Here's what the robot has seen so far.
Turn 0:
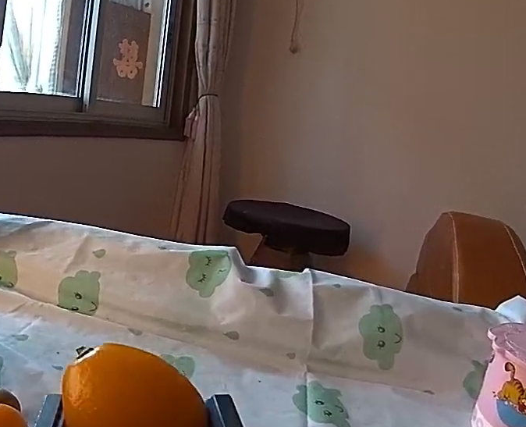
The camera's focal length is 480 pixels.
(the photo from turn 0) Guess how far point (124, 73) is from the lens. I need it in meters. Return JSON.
{"result_m": 2.16}
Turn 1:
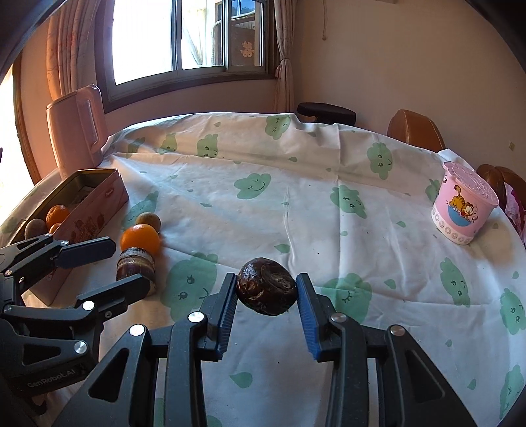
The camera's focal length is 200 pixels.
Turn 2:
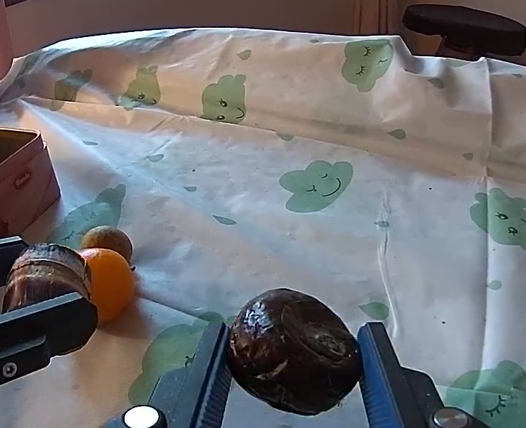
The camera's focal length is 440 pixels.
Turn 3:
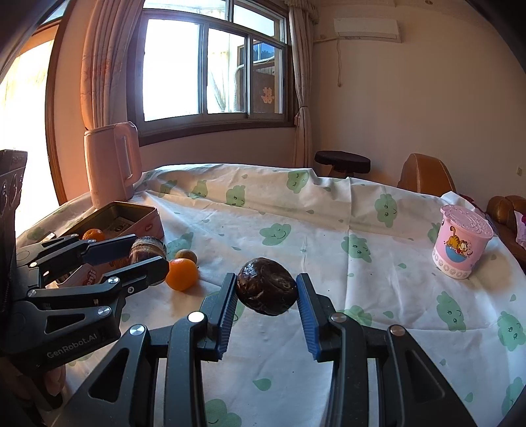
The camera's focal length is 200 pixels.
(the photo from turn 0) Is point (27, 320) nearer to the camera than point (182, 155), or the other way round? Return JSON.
{"result": "point (27, 320)"}
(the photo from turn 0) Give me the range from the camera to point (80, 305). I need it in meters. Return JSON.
{"result_m": 0.42}
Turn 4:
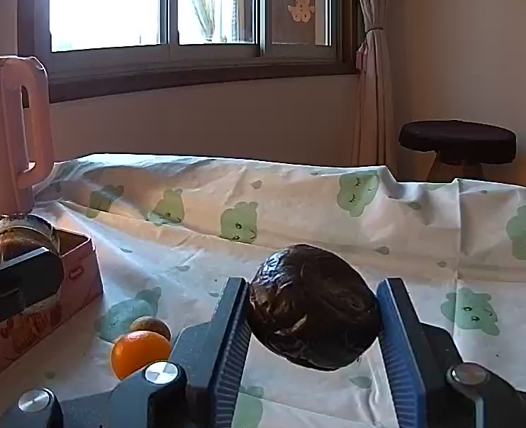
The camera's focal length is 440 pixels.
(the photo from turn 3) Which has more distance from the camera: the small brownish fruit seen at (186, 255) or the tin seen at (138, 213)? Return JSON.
{"result": "tin"}
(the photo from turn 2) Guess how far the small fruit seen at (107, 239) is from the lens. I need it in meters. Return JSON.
{"result_m": 0.21}
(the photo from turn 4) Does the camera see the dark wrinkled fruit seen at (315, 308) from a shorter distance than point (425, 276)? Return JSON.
{"result": true}
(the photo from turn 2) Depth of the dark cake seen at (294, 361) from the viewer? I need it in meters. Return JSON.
{"result_m": 0.10}
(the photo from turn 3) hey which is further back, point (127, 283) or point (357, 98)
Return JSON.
{"result": "point (357, 98)"}
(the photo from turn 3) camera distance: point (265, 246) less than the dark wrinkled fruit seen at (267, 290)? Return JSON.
{"result": false}
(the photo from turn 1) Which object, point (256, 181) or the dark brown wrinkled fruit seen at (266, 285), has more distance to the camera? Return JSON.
{"result": "point (256, 181)"}
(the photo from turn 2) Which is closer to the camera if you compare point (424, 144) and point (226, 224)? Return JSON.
{"result": "point (226, 224)"}
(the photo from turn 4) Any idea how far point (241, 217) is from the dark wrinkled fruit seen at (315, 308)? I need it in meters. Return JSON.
{"result_m": 0.35}
